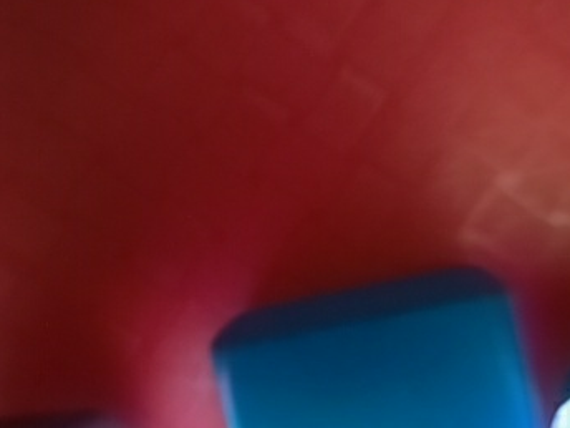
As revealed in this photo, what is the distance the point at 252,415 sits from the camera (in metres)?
0.06

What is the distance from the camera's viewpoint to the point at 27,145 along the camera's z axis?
0.242 feet

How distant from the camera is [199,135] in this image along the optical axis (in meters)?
0.07

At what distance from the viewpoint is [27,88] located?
7.3 cm

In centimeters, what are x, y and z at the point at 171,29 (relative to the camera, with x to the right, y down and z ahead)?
(-1.4, -2.3, 7.1)

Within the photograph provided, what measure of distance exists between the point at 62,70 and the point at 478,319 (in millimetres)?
60

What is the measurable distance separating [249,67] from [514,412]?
0.05 meters

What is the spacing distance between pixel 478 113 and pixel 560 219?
0.057 feet

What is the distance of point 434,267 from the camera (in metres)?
0.07

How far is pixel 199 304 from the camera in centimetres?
7.2

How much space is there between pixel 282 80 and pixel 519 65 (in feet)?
0.10

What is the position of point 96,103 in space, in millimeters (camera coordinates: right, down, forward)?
(-24, -14, 72)

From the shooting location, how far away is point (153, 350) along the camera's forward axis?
0.07 m

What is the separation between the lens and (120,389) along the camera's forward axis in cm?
7.4

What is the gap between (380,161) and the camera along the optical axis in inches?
2.71

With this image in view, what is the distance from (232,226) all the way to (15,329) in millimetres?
33

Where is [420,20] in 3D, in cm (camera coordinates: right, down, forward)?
(1.7, -2.4, 6.7)
